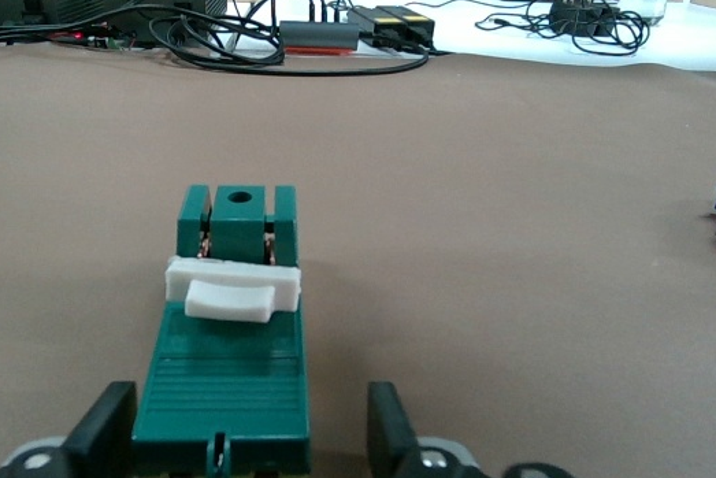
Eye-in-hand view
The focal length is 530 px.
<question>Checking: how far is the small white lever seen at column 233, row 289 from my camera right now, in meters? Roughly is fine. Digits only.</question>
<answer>0.15</answer>
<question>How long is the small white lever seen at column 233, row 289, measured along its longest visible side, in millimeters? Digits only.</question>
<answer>39</answer>
